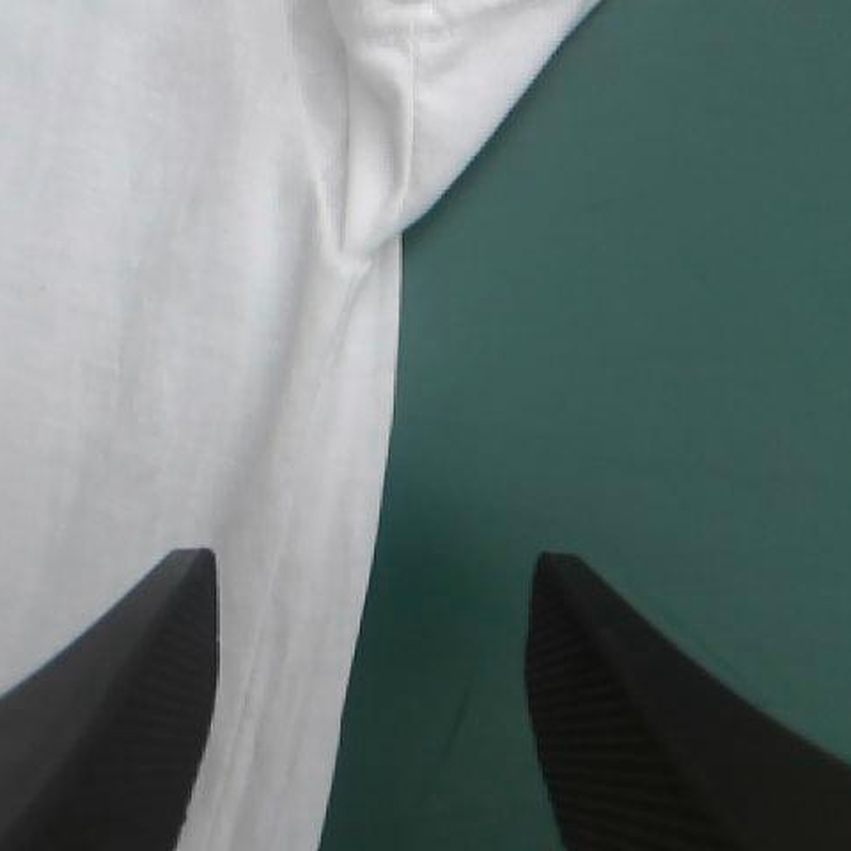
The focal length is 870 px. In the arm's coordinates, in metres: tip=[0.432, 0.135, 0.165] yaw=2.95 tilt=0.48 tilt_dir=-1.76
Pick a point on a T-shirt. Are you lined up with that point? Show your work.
T-shirt: pixel (100, 226)
Going straight down, the gripper lands at: (368, 567)
Offset right in the image ≈ -0.063 m
Offset up in the image ≈ 0.076 m
Image right, in the arm's axes = (cos(yaw), sin(yaw)) = (cos(2.95), sin(2.95)) = (-0.982, 0.190)
Image up, in the arm's axes = (-sin(yaw), cos(yaw)) = (-0.190, -0.982)
Move = offset right × image right + offset up × image up = -0.063 × (-0.982, 0.190) + 0.076 × (-0.190, -0.982) = (0.047, -0.087) m
Goal = tip + move = (0.432, 0.135) + (0.047, -0.087) = (0.479, 0.048) m
Length of the move = √(0.047² + (-0.087)²) = 0.099 m
Lined up (within 0.02 m)? 0.099 ≥ 0.02, so no
